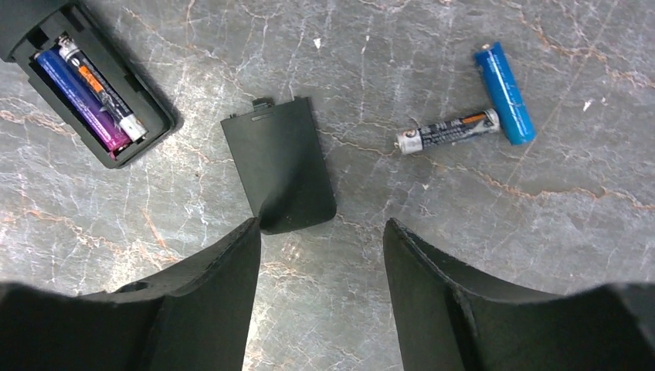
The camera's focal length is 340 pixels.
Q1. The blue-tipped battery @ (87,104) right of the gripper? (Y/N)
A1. N

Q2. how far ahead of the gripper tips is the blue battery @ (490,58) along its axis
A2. 3.8 centimetres

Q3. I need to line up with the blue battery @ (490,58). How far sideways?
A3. Right by 6.5 centimetres

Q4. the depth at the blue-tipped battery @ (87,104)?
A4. 13.2 centimetres

